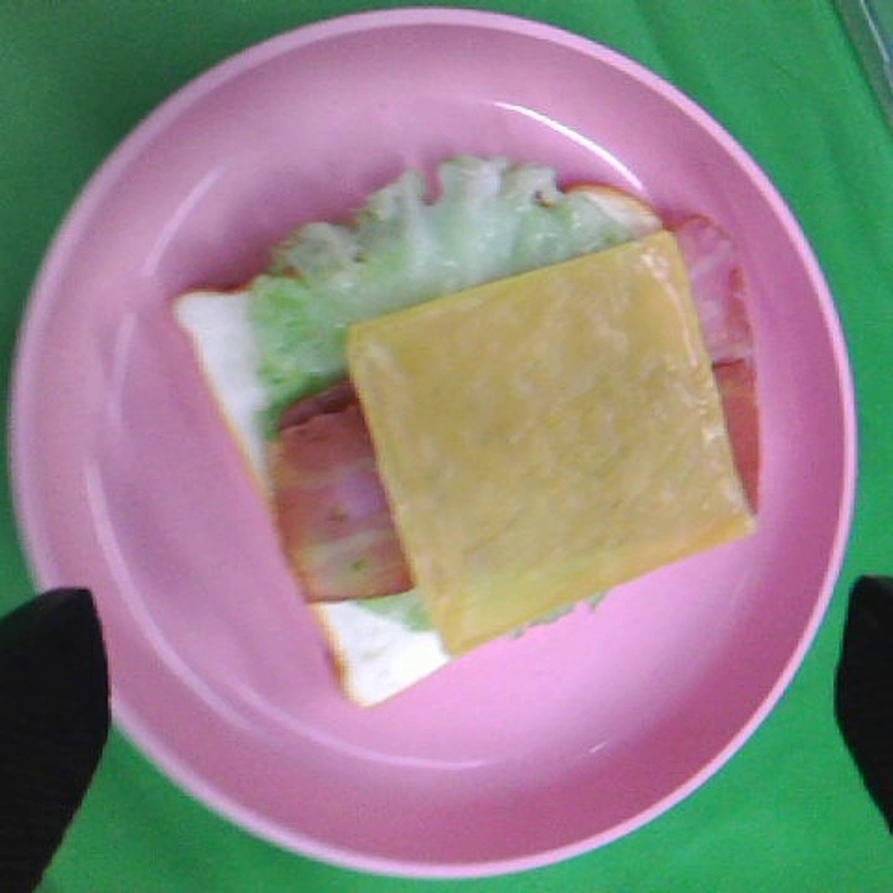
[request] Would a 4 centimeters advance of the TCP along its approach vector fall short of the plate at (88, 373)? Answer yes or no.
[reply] Yes
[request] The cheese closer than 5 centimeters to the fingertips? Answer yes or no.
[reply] No
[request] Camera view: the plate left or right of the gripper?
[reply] Left
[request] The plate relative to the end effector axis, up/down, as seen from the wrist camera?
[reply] Up 0.6 centimeters
